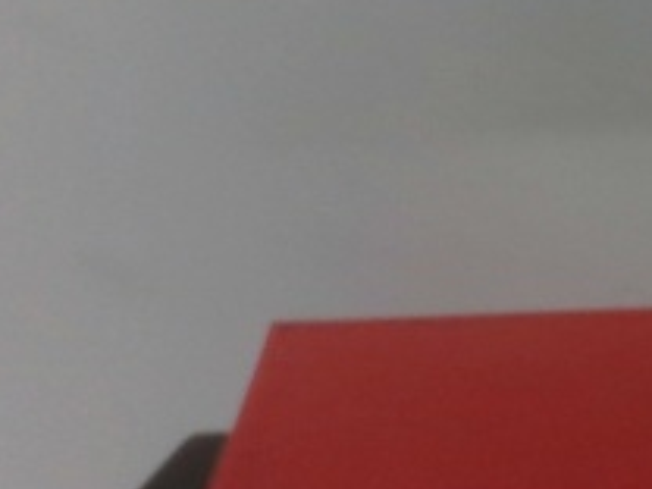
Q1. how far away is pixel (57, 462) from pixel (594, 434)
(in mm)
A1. 98 millimetres

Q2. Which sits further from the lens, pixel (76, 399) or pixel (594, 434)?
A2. pixel (76, 399)

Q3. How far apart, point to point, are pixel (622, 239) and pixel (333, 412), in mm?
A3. 75 millimetres

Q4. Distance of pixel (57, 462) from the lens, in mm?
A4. 189 millimetres

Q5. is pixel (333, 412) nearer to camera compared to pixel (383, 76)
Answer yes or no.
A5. yes

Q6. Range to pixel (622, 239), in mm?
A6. 178 millimetres

